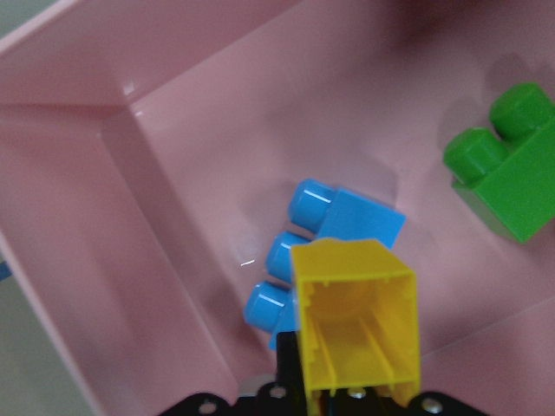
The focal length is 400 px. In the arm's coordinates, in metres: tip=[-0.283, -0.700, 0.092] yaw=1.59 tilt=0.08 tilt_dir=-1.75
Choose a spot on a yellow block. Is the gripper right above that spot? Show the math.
Yellow block: at (355, 288)
Where the gripper would land: (312, 288)
Error right in the image ≈ 0.017 m
Error up in the image ≈ 0.031 m
Image right, in the arm's axes = (cos(yaw), sin(yaw)) = (cos(1.59), sin(1.59)) = (-0.019, 1.000)
Image up, in the arm's axes = (-sin(yaw), cos(yaw)) = (-1.000, -0.019)
Move = error right × image right + error up × image up = 0.017 × (-0.019, 1.000) + 0.031 × (-1.000, -0.019) = (-0.031, 0.016) m
Goal = tip + move = (-0.283, -0.700) + (-0.031, 0.016) = (-0.314, -0.684) m
Distance to move = √((-0.031)² + 0.016²) = 0.035 m
Lined up (within 0.02 m)? 0.035 ≥ 0.02, so no
